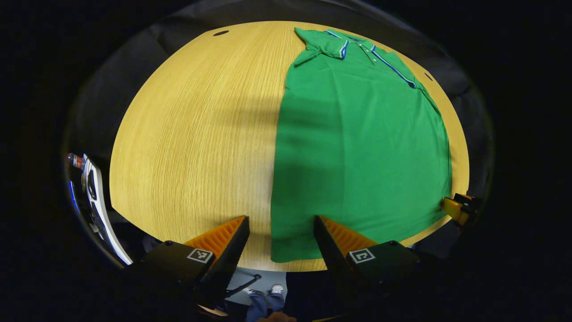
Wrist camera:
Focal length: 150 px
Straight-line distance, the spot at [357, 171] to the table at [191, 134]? Roughly 211 millimetres.
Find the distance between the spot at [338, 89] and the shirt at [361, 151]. Roughly 108 millimetres.
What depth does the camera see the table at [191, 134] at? Roughly 153 millimetres.
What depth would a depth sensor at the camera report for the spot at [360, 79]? Roughly 178 millimetres.
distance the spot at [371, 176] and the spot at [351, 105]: Roughly 110 millimetres.
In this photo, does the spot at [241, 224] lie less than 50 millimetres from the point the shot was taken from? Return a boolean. False
